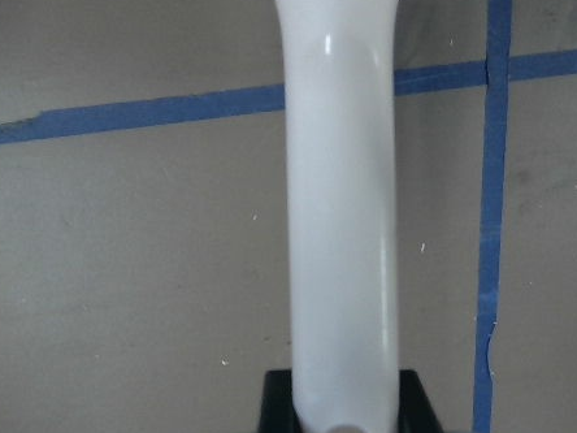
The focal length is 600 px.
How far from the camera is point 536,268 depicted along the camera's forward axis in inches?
10.83

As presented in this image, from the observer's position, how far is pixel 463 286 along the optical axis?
272 millimetres

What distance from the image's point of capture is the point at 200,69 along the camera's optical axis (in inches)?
8.53

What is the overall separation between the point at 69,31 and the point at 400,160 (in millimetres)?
133

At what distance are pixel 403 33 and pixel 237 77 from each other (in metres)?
0.065

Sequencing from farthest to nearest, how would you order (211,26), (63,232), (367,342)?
(63,232), (211,26), (367,342)

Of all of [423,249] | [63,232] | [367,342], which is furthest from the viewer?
[423,249]

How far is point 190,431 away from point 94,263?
0.305 feet

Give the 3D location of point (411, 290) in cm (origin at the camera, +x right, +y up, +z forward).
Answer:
(5.4, -3.3, 26.8)

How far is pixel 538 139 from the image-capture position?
0.250m

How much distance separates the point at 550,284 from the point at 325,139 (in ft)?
0.633

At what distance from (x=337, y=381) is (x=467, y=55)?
0.492ft

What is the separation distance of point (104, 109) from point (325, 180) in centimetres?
11.7

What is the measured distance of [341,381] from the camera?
0.135m

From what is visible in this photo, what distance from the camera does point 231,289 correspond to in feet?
0.831

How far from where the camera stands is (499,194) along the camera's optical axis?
257 millimetres

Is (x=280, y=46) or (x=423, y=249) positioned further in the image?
(x=423, y=249)

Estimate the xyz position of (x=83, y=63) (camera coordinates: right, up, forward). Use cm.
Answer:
(-7.1, 5.4, 20.9)

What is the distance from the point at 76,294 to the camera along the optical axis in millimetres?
242

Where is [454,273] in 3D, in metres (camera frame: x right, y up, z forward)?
(0.074, -0.025, 0.268)

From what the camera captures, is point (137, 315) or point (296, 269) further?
point (137, 315)

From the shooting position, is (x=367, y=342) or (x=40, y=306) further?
(x=40, y=306)

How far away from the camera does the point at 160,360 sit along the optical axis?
0.854ft
